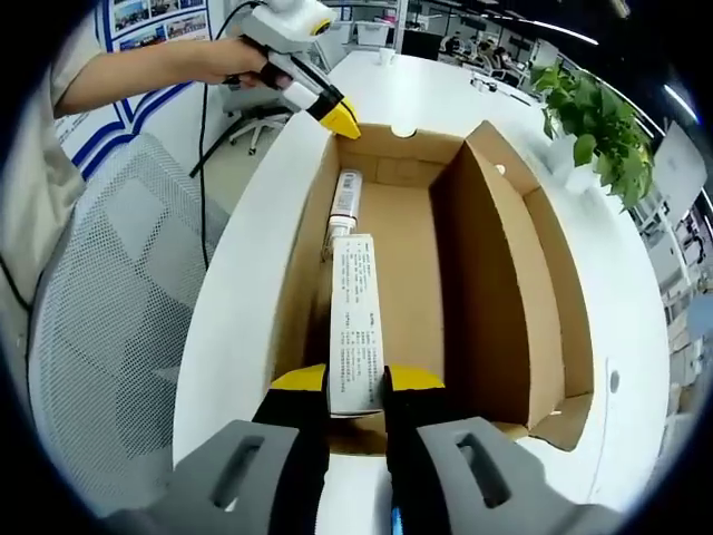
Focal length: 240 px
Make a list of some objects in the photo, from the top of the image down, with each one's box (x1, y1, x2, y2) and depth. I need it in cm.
1. open cardboard box: [274, 121, 594, 450], 18.8 cm
2. white tube: [323, 169, 363, 259], 23.4 cm

